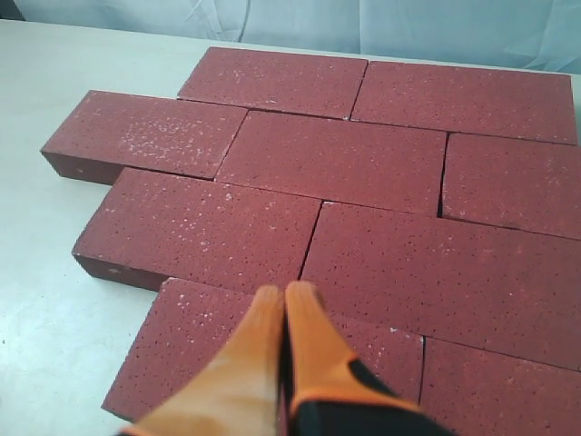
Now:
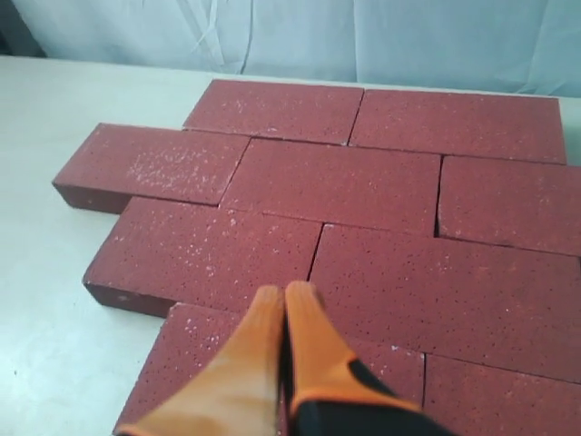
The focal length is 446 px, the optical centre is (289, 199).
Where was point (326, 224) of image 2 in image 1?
[325, 202]
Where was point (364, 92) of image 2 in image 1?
[368, 63]
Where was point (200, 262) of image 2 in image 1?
[194, 237]
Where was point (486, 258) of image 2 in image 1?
[490, 240]
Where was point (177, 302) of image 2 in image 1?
[170, 277]
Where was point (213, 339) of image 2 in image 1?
[207, 315]
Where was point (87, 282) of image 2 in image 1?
[77, 254]
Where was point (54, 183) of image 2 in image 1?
[42, 151]
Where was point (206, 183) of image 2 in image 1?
[201, 155]
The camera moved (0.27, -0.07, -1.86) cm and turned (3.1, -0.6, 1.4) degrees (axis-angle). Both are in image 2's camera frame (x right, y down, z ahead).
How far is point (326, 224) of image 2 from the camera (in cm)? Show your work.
Match in image 1: (325, 202)
Lens distortion: small
With the camera's turn undone = (325, 202) rotated by (-3.1, 0.6, -1.4) degrees = (330, 225)
Parallax in x = 330 - 326 = 4 px, too small to triangulate
Estimated depth ≈ 47.6 cm
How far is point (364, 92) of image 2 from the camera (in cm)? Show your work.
Match in image 1: (368, 63)
Lens distortion: small
With the camera's turn undone = (368, 63) rotated by (-3.1, 0.6, -1.4) degrees = (369, 87)
Parallax in x = 369 - 364 = 5 px, too small to triangulate
Estimated depth ≈ 61.2 cm
